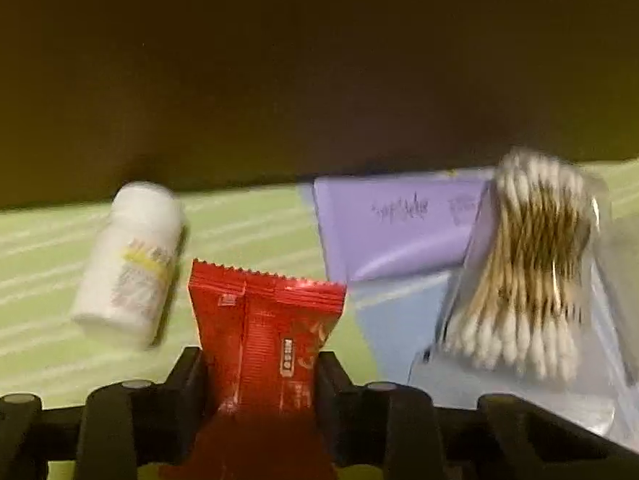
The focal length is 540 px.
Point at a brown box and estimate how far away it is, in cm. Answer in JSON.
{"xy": [77, 43], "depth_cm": 11.9}
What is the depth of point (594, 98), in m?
0.185
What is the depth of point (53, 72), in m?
0.126
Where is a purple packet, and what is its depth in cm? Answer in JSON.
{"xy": [382, 226], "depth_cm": 20.0}
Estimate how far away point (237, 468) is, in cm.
13.4
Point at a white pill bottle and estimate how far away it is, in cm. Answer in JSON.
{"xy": [129, 269], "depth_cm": 15.7}
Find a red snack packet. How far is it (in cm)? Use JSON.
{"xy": [262, 439], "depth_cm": 13.5}
